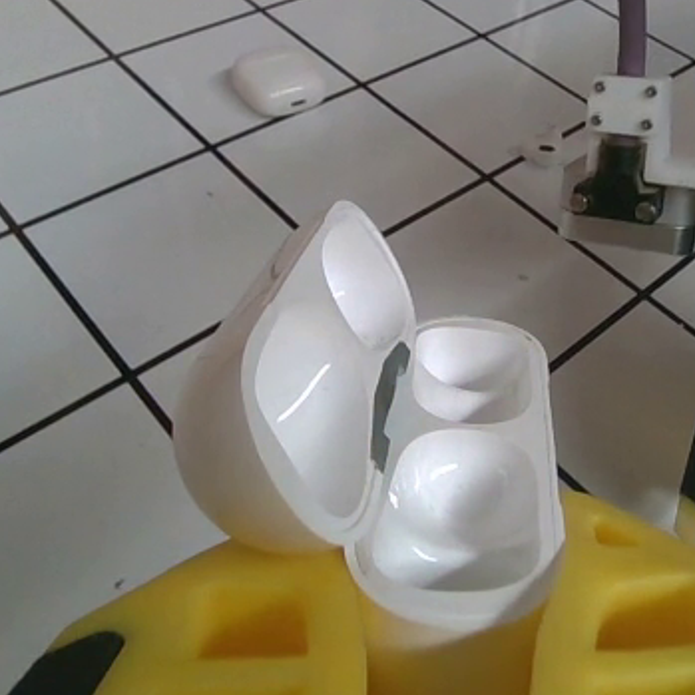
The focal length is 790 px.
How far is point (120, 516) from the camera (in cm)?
26.2
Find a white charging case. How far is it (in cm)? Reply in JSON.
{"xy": [345, 425], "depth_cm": 7.9}
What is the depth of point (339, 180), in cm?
39.2
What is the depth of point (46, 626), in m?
0.236
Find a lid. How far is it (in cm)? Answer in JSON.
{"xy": [291, 387], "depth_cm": 7.5}
